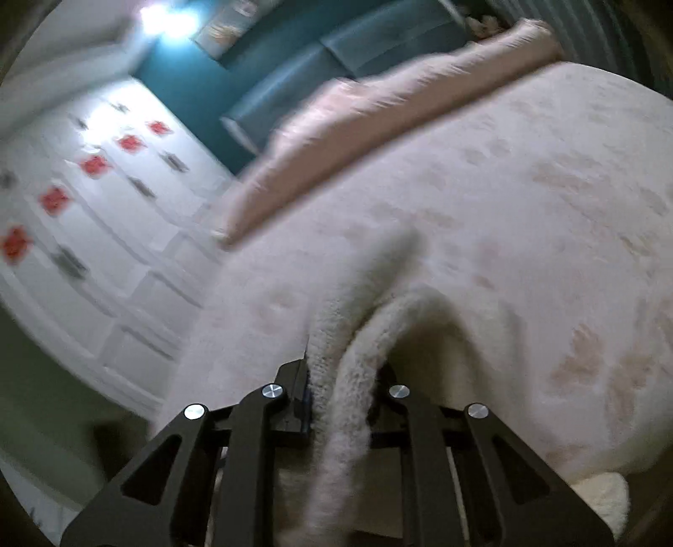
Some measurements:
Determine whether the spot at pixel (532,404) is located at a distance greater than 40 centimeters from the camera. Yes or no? No
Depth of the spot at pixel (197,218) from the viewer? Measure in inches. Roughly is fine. About 64 inches
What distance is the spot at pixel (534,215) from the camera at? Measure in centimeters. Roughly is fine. About 26 centimeters
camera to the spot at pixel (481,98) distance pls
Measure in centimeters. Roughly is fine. About 58 centimeters
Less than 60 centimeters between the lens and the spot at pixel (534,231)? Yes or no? Yes
